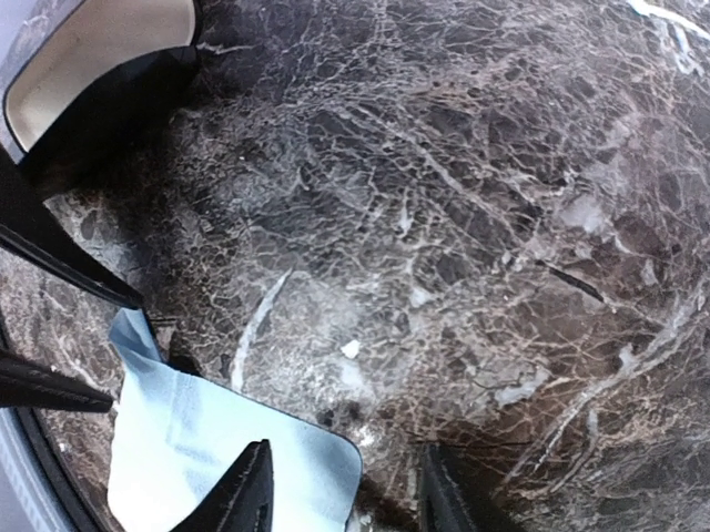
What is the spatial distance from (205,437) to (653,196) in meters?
0.166

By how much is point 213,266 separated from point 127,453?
0.335ft

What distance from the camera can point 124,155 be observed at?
0.160 m

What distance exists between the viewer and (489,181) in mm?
98

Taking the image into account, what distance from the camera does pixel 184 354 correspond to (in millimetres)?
132

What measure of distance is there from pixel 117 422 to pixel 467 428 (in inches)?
5.95

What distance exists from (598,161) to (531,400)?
6.8cm

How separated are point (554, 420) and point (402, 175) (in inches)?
3.19

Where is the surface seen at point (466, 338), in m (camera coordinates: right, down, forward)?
(0.032, 0.019, 0.097)

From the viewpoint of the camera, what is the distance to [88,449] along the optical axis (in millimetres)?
154

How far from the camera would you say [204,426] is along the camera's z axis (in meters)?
0.125

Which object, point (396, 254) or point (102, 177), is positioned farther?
point (102, 177)

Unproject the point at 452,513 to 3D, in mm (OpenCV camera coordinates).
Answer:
(22, 51, 65)

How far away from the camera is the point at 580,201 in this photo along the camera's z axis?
8.8 cm

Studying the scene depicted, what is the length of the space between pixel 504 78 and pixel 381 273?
0.232 feet

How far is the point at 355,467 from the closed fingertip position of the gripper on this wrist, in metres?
0.013

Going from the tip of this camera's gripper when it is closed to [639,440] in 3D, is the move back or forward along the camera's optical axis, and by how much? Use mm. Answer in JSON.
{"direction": "back", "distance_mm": 19}

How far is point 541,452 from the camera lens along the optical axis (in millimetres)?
85

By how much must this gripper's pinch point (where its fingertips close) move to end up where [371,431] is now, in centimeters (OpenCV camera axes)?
(0.7, -0.4, 1.0)

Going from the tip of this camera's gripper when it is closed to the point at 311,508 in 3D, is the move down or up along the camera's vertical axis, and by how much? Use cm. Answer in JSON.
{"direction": "down", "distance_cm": 2.7}

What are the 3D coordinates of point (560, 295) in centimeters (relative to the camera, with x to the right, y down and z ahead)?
(5.6, 0.7, 8.9)

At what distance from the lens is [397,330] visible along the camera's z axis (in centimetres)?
10.4

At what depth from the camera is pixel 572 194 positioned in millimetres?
89

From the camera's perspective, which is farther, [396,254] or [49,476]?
[49,476]

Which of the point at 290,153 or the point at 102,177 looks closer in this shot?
the point at 290,153
